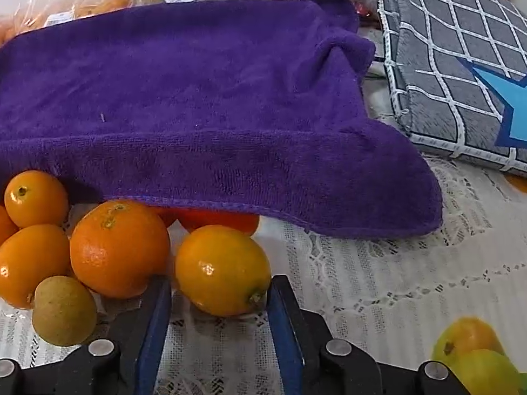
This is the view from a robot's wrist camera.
1. Moving from the smaller oval orange at pixel (222,270) to the yellow-green fruit at pixel (65,310), does the horizontal pixel coordinate increase?
(a) yes
(b) no
b
2. If you scanned the image starting at its right edge, which would you reach last, the yellow-green fruit at pixel (65,310) or the smaller oval orange at pixel (222,270)?
(a) the yellow-green fruit
(b) the smaller oval orange
a
